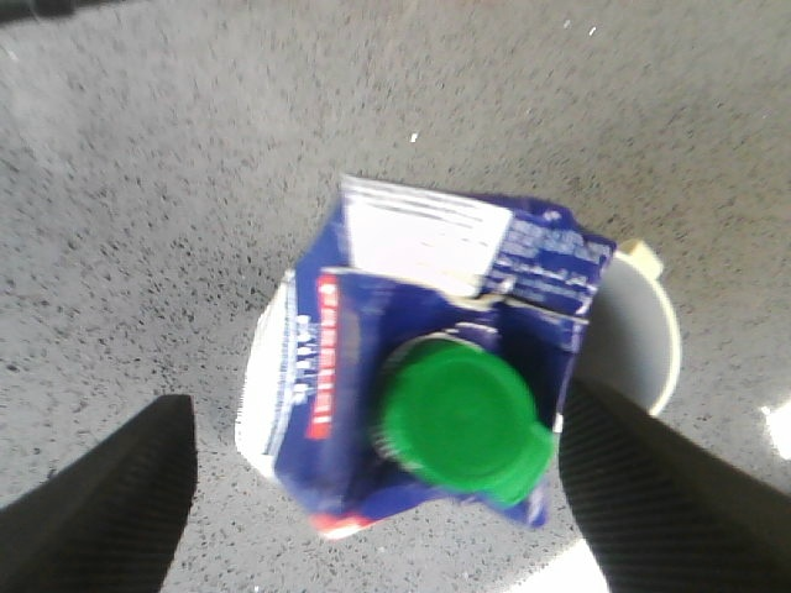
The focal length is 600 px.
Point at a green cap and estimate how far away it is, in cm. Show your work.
Pixel: (460, 425)
Edges: (383, 382), (549, 460)
Size in the image = sqrt((549 - 383)**2 + (460 - 382)**2) = 183 px
True size ~ 3.8 cm
Depth = focal length * true size / size in the image = 600 * 3.8 / 183 = 12.5 cm
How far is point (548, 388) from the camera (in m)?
0.134
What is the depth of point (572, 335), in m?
0.133
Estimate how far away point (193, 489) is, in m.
0.105
